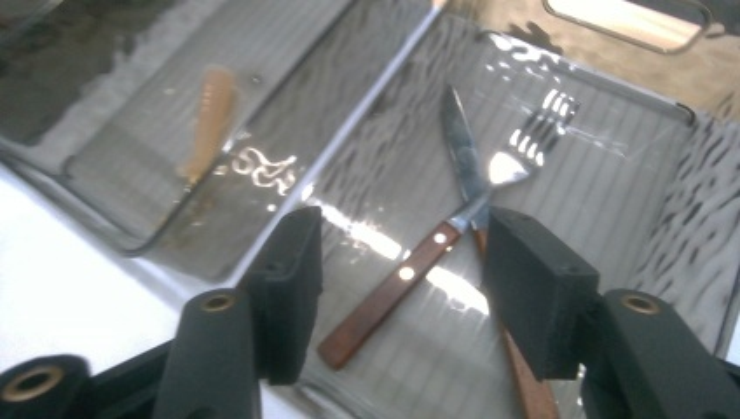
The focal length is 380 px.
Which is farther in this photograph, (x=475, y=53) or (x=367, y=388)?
(x=475, y=53)

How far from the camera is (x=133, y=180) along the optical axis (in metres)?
0.251

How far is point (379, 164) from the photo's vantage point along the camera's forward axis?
215 mm

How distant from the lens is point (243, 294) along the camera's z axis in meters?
0.069

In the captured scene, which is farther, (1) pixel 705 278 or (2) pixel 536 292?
(1) pixel 705 278

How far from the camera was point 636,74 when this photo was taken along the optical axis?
0.794ft

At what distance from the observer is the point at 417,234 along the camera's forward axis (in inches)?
8.80

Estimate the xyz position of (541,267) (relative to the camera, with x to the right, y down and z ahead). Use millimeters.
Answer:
(34, 11, 74)

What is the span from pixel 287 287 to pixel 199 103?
243 millimetres

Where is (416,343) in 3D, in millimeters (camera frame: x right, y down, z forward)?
(25, 71, 202)

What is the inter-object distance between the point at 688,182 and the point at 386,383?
0.638 ft

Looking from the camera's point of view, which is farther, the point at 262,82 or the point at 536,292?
the point at 262,82

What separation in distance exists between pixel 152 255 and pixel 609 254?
233 mm

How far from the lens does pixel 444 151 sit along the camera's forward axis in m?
0.243

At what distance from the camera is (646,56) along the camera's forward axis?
23.0 cm

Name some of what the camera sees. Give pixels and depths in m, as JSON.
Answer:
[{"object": "knife", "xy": [411, 271], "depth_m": 0.212}, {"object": "fork", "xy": [524, 144], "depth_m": 0.241}]

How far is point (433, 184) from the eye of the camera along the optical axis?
235 millimetres

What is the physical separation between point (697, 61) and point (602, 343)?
24.1 cm
